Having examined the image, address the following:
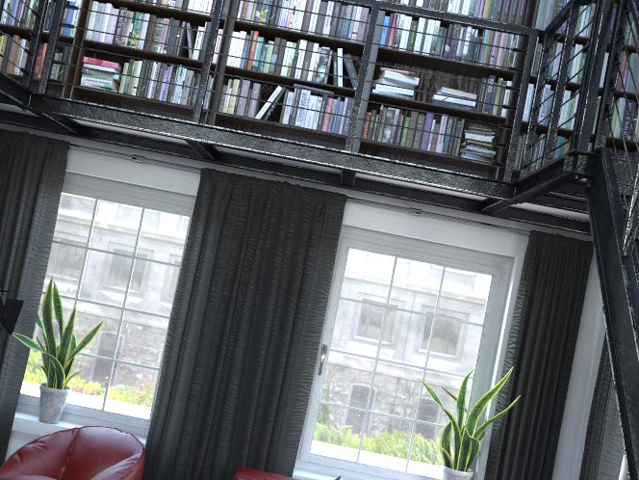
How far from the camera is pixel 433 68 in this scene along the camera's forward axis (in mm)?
5443

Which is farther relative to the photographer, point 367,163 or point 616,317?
point 367,163

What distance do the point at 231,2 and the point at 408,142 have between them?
1.40 m

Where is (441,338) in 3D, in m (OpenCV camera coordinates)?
(0.79, 0.64, 5.54)

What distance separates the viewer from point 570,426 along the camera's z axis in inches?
211

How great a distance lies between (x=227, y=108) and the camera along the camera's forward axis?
17.1 feet

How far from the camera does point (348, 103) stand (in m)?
5.21

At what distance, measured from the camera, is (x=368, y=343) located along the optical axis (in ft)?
18.2

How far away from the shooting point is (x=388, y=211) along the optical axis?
17.9 ft

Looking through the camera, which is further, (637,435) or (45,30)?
(45,30)

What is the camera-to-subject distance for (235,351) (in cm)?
528

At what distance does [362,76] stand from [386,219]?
1.18m

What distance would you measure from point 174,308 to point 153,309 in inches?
10.6

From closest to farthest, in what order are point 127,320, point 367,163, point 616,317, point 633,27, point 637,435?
point 637,435
point 616,317
point 367,163
point 633,27
point 127,320

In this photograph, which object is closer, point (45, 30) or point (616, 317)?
point (616, 317)

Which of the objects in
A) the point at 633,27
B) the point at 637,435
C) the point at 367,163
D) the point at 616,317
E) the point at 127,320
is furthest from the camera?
the point at 127,320

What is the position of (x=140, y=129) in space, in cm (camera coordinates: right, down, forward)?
(-96, -59, 453)

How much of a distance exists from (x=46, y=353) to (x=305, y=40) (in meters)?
2.49

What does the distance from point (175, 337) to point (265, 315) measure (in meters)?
0.58

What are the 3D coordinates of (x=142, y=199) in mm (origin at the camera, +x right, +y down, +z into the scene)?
(-1163, -269, 5593)

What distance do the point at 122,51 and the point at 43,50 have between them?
0.48 metres

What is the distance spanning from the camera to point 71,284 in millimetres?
5599

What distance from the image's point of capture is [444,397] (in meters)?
5.53
